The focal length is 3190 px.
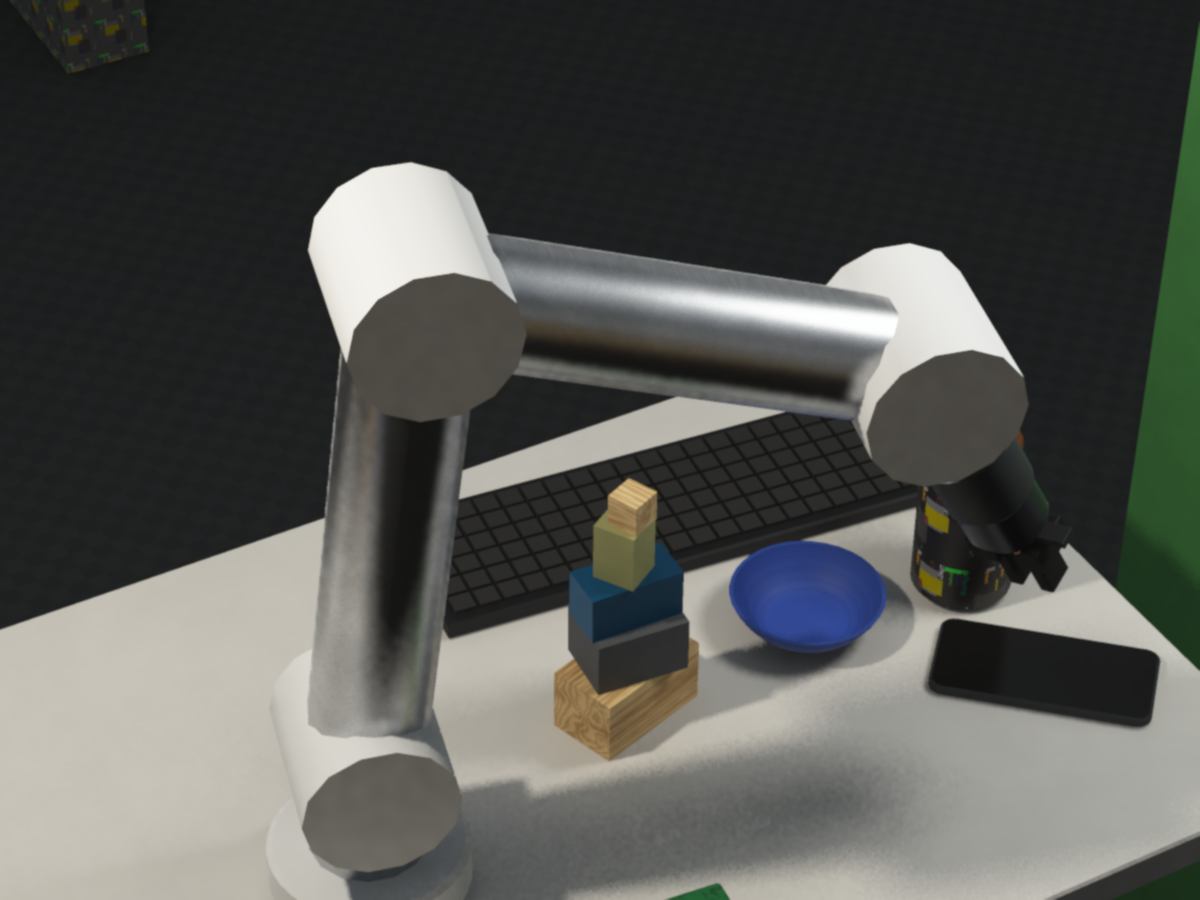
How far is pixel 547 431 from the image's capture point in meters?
3.836

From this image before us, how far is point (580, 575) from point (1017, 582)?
0.954ft

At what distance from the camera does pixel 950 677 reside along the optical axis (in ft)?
7.358

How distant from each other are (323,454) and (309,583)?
148.0 centimetres

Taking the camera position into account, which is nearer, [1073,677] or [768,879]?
[768,879]

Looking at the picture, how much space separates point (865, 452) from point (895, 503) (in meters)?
0.057

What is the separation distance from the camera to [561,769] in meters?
2.180

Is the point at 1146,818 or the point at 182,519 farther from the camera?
the point at 182,519

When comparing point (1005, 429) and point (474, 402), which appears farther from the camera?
point (1005, 429)

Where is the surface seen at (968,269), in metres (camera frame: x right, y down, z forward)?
(0.474, -0.232, 4.102)

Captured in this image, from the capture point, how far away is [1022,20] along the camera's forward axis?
4576 mm

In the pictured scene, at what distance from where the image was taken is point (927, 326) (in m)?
1.892

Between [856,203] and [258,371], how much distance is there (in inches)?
33.25

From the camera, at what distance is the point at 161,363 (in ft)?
12.905

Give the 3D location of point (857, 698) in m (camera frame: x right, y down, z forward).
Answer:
(0.181, 0.174, 2.237)

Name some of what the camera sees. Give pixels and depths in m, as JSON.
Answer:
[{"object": "bowl", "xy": [807, 595], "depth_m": 2.315}, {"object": "cube", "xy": [632, 507], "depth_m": 2.090}]

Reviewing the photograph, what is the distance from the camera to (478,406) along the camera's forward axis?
3.873 meters

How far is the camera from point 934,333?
188.6 cm
